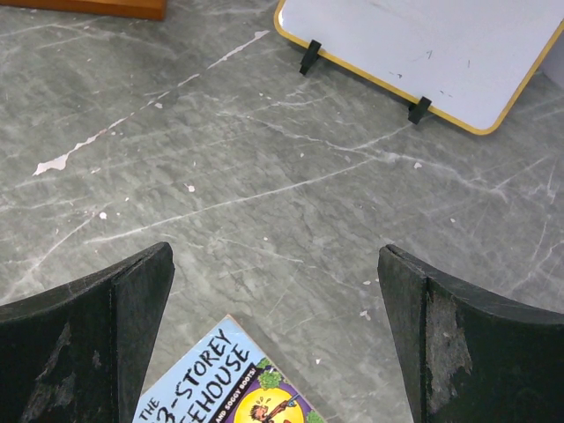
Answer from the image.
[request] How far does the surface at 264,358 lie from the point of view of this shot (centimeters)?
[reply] 31.2
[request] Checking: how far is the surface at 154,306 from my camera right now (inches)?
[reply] 5.0
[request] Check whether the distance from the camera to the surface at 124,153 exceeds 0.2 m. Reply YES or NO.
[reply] YES.
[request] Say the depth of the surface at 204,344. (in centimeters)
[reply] 31.3
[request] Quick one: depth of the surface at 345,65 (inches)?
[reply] 16.4
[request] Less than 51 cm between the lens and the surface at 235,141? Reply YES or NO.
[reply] YES.
